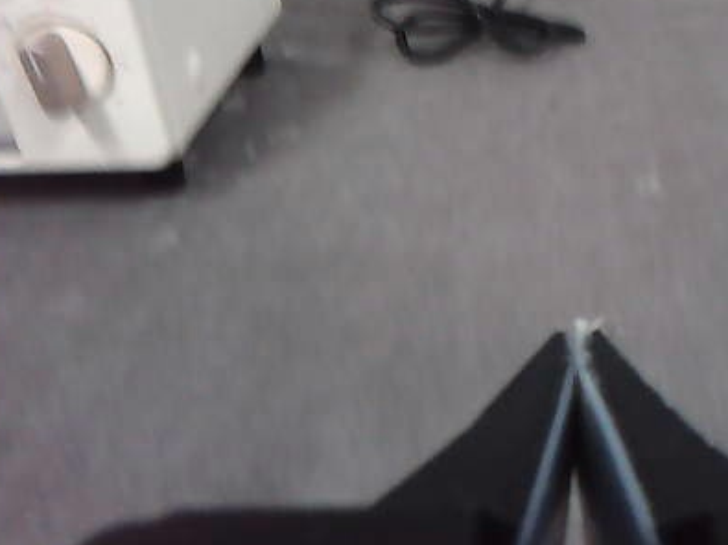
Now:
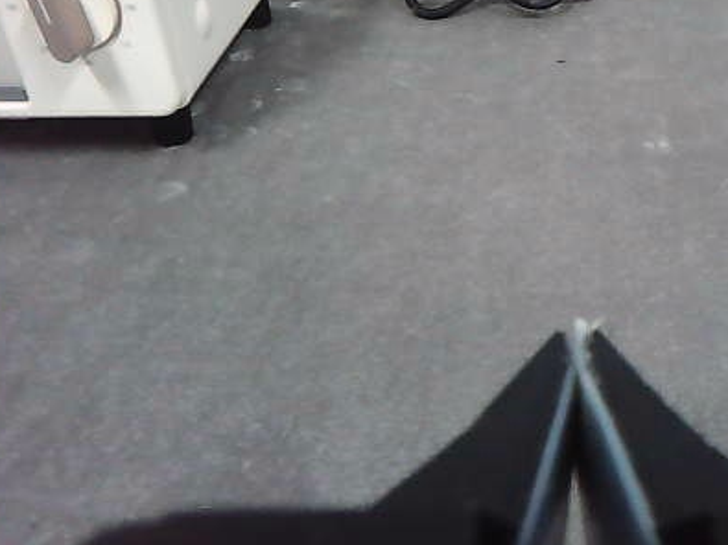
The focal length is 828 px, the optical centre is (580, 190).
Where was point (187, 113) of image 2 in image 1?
[179, 164]
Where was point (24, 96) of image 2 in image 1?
[17, 153]
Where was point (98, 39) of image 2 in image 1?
[91, 96]
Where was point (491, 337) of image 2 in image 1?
[482, 382]
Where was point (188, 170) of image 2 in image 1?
[181, 220]
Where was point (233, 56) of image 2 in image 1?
[226, 107]
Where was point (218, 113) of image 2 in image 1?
[210, 163]
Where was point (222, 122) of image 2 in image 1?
[214, 172]
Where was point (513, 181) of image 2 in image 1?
[504, 224]
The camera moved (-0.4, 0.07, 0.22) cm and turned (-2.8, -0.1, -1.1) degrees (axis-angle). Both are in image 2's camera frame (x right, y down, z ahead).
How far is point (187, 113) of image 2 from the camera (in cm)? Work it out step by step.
In image 1: (179, 164)
Lens distortion: small
Corrected for the turn = (179, 164) rotated by (2.8, 0.1, 1.1) degrees = (181, 116)
Disparity in x = 181 - 187 = -6 px, too small to triangulate
Depth ≈ 39.8 cm
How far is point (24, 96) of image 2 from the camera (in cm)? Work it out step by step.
In image 1: (17, 153)
Lens distortion: small
Corrected for the turn = (17, 153) rotated by (2.8, 0.1, 1.1) degrees = (18, 102)
Disparity in x = 18 - 24 = -6 px, too small to triangulate
Depth ≈ 36.2 cm
